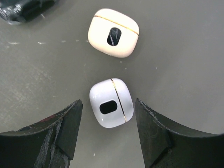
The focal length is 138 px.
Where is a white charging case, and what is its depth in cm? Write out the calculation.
Position in the image: (111, 103)
Edges: (103, 81), (120, 124)
Apparent size = sqrt((120 - 103)^2 + (124 - 81)^2) = 46 px
Real size: about 5.2 cm
Depth = focal length * real size / apparent size = 138 * 5.2 / 46 = 15.6 cm
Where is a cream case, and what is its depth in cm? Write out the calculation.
Position in the image: (113, 32)
Edges: (90, 24), (136, 42)
Apparent size = sqrt((136 - 90)^2 + (42 - 24)^2) = 49 px
Real size: about 5.1 cm
Depth = focal length * real size / apparent size = 138 * 5.1 / 49 = 14.4 cm
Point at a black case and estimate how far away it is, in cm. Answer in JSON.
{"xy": [24, 9], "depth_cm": 12.6}
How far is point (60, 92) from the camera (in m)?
0.158
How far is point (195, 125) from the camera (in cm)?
19.8
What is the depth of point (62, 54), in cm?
15.4
